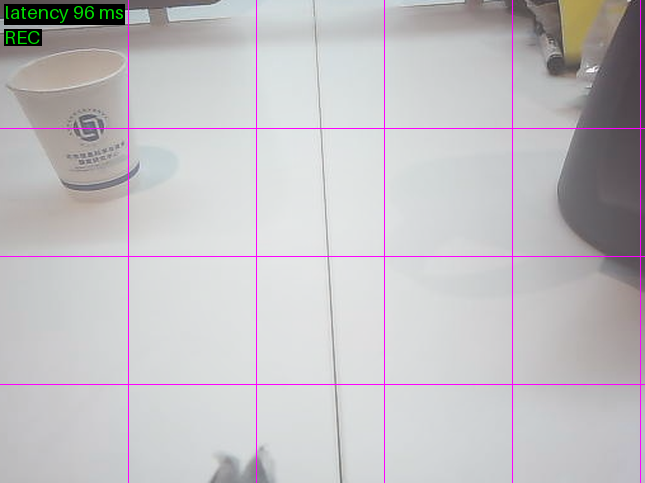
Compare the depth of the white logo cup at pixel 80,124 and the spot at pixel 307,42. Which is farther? spot at pixel 307,42
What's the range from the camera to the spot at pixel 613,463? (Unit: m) 0.227
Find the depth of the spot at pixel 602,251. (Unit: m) 0.329
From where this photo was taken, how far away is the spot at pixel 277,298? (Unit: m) 0.309
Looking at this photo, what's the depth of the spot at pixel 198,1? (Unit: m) 0.708
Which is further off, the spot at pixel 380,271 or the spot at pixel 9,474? spot at pixel 380,271
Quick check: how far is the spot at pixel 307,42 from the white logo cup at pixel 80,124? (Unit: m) 0.356
